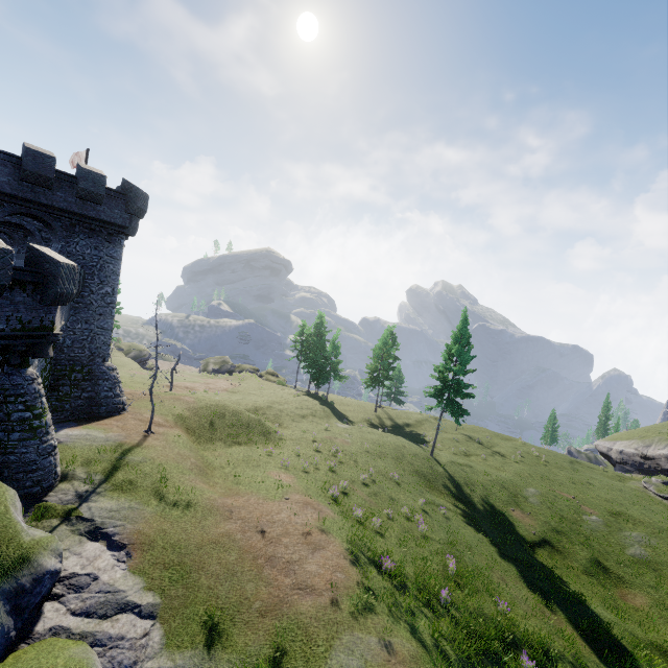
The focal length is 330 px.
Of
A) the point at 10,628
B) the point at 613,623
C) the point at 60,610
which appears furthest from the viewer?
the point at 613,623

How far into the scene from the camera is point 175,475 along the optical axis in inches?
682

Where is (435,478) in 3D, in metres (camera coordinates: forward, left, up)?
(30.00, -9.14, -12.98)

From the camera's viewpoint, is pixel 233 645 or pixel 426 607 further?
pixel 426 607

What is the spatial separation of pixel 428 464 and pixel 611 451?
34708mm

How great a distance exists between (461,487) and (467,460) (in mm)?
8799

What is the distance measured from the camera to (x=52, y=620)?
32.2 ft

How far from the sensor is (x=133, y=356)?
6912cm

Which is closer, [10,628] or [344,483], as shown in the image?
[10,628]

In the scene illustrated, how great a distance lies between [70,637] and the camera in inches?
377

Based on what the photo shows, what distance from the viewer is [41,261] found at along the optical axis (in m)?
13.4

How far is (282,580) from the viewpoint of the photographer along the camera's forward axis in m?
12.2

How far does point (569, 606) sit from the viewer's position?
18.8 metres

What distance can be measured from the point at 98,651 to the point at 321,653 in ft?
20.7

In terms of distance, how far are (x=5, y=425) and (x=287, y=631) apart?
13108 mm

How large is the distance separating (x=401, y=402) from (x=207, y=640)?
5963 cm

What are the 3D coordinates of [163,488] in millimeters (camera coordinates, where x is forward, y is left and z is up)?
(15984, 8167, -7418)

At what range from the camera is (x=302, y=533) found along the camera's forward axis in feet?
48.5

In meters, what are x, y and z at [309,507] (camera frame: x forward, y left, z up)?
(17.39, 1.28, -9.05)

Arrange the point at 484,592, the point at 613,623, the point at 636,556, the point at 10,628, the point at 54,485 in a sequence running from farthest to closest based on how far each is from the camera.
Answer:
1. the point at 636,556
2. the point at 613,623
3. the point at 484,592
4. the point at 54,485
5. the point at 10,628

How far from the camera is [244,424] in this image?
28188 millimetres

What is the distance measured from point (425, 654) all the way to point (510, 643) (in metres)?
7.30

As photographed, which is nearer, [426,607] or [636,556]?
[426,607]
